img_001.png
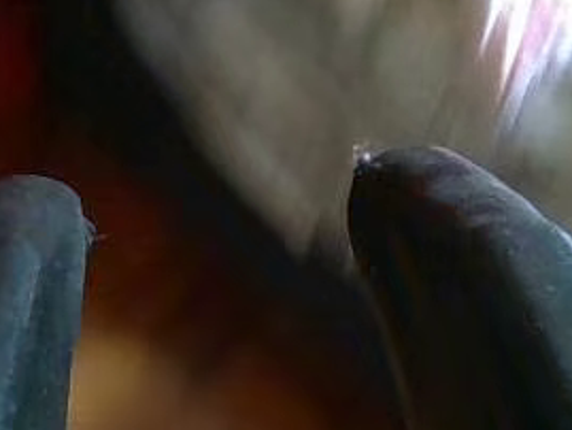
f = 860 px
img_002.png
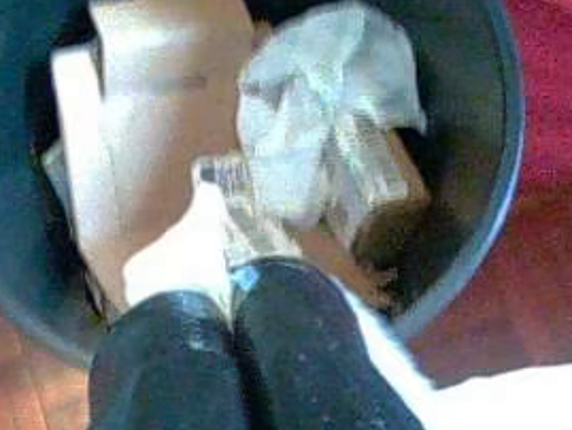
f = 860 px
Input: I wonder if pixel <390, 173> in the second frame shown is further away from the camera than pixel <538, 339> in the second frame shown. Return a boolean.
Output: False
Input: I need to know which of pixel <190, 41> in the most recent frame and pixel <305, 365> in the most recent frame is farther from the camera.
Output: Pixel <190, 41> in the most recent frame.
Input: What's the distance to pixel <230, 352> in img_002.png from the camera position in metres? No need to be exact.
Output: 0.08 m.
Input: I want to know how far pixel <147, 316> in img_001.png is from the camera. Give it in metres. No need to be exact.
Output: 0.84 m.
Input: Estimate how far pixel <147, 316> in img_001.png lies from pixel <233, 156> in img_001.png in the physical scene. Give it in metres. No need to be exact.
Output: 0.28 m.
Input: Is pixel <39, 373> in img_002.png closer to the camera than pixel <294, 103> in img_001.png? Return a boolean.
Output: False
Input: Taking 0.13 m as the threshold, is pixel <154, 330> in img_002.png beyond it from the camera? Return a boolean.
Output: False
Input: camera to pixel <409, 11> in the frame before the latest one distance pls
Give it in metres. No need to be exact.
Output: 0.49 m.
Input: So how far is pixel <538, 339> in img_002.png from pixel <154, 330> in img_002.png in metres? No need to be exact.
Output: 0.64 m.
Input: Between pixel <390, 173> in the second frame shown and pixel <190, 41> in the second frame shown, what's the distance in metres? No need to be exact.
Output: 0.15 m.
